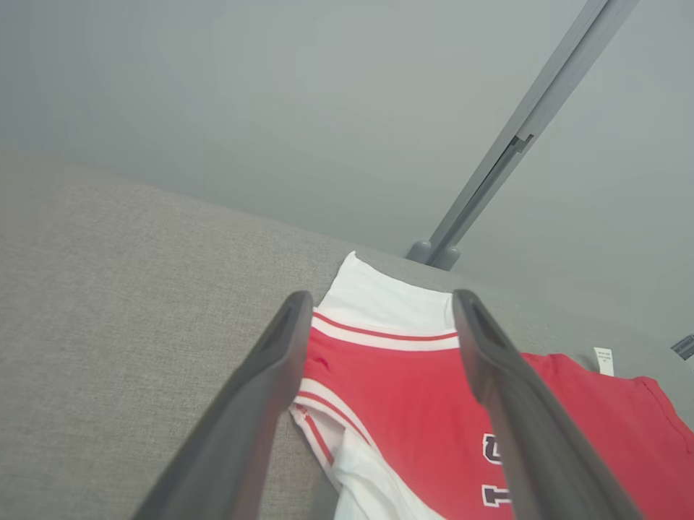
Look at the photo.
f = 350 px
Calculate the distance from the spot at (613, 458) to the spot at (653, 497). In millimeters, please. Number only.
42
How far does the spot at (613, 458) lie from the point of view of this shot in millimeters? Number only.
261
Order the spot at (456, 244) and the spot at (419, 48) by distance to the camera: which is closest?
spot at (419, 48)
